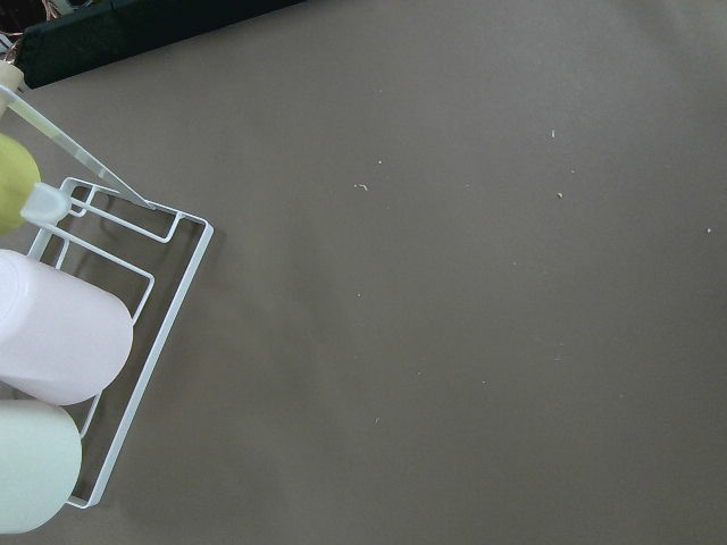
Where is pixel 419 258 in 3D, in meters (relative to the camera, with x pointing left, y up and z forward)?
(-0.045, 0.014, 0.425)

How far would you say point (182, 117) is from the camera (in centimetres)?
46.9

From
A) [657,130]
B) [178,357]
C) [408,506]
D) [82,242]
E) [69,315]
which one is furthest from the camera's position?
[657,130]

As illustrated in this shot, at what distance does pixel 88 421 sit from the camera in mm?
400

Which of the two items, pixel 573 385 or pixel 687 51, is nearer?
pixel 573 385

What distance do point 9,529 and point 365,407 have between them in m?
0.23

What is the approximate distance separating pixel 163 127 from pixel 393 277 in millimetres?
245

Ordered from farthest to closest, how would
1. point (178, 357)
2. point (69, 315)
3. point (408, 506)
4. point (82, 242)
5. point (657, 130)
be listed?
point (657, 130) → point (178, 357) → point (408, 506) → point (82, 242) → point (69, 315)

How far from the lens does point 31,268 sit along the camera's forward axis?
274 mm

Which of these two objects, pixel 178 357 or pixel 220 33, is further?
pixel 220 33

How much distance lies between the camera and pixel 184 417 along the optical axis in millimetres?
403

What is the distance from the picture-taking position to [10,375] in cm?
27.8

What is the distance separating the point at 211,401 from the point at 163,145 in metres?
0.23

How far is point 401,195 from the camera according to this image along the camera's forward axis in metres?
0.44

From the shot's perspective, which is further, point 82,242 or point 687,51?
point 687,51

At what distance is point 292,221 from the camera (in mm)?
438

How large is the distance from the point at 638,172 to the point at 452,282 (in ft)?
0.59

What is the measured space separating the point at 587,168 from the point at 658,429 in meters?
0.21

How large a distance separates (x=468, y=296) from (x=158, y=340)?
244mm

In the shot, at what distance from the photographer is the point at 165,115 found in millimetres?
471

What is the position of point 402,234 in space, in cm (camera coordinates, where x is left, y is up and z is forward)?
(-3.1, 3.4, 43.0)

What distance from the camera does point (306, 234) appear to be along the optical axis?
435 mm

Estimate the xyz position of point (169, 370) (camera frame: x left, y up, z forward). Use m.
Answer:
(0.152, -0.074, 0.412)
